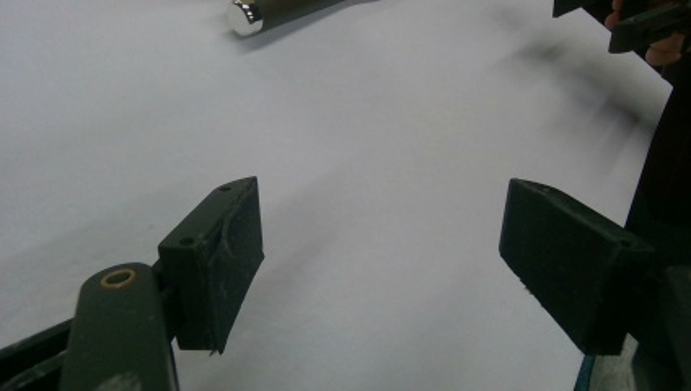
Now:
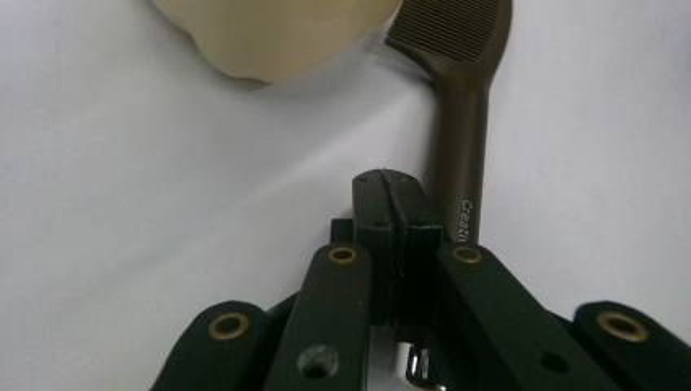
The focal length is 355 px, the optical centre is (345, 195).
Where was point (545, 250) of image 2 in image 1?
[377, 57]
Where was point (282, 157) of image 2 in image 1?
out of view
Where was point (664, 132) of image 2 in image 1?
[465, 37]
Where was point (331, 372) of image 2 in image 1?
on the gripper
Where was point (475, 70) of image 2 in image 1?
out of view
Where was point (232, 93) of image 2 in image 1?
out of view
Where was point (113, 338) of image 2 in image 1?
[155, 23]
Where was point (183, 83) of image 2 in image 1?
out of view
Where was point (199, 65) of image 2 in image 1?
out of view
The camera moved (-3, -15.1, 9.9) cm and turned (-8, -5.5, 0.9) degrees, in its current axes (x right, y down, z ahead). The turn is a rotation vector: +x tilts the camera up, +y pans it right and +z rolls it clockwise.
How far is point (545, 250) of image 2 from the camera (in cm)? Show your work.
Same point in image 1: (377, 57)
Lens distortion: small
With the camera's turn undone = (377, 57) rotated by (8, 5.5, -0.9) degrees = (412, -7)
Parallax in y = -7 - 250 = -257 px
Pixels from centre = -7 - 195 = -202 px
Depth = (focal length · move down - pixels from centre · move ahead) / parallax = (355 · (-15.1) - (-202) · 9.9) / (-257) = (-5360.5 - (-1999.8)) / (-257) = -3360.7 / (-257) = 13.1 cm
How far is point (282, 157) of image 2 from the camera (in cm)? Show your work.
Same point in image 1: out of view, so can't triangulate
Depth ≈ 11.4 cm
